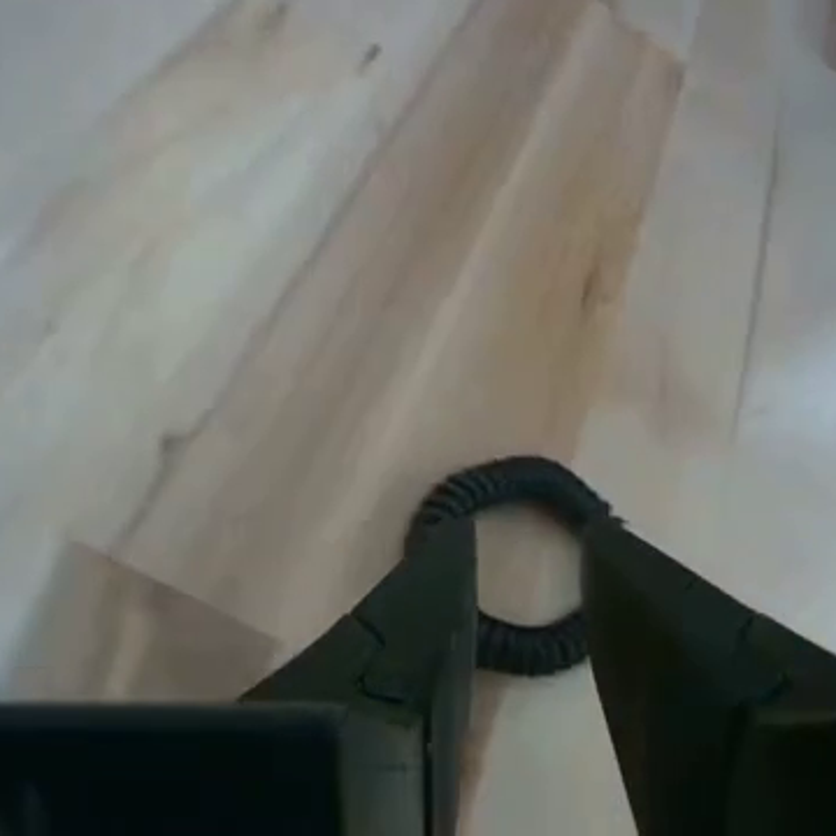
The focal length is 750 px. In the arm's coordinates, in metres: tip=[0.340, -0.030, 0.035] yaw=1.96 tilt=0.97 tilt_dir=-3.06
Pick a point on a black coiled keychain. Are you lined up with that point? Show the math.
Black coiled keychain: pixel (523, 479)
Where the gripper would land if lowered vertically: (424, 639)
Error right in the picture ≈ 0.018 m
Error up in the picture ≈ 0.035 m
Picture right, in the arm's axes = (cos(yaw), sin(yaw)) = (cos(1.96), sin(1.96)) = (-0.379, 0.925)
Picture up, in the arm's axes = (-sin(yaw), cos(yaw)) = (-0.925, -0.379)
Move = error right × picture right + error up × picture up = 0.018 × (-0.379, 0.925) + 0.035 × (-0.925, -0.379) = (-0.039, 0.003) m
Target = tip + move = (0.340, -0.030) + (-0.039, 0.003) = (0.301, -0.027) m
Distance to move = √((-0.039)² + 0.003²) = 0.039 m
Lined up (within 0.02 m)? 0.039 ≥ 0.02, so no
